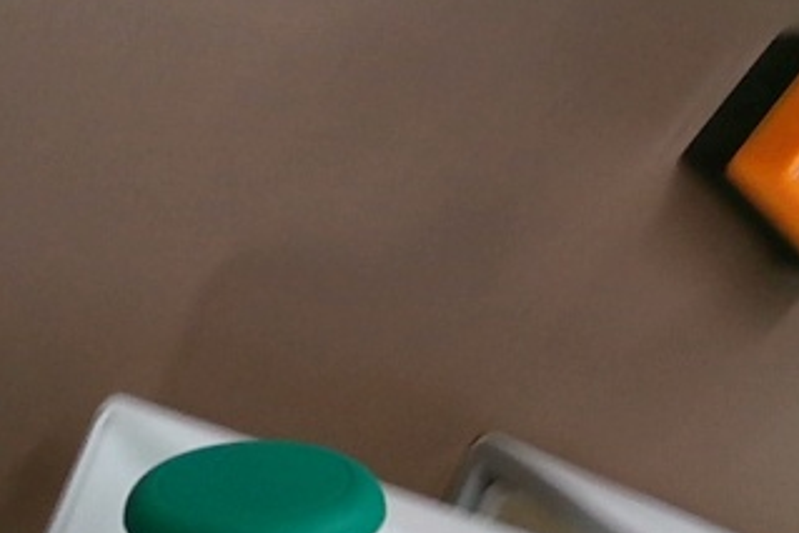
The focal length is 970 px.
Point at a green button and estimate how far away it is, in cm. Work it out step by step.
Position in the image: (254, 519)
Edge pixels: (126, 520), (381, 520)
Span in pixels = 381 - 126 = 255 px
True span: about 3.7 cm
Distance = focal length * true span / span in pixels = 970 * 3.7 / 255 = 14.1 cm
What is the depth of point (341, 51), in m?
0.355
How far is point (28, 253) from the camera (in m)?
0.340
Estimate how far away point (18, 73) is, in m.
0.328
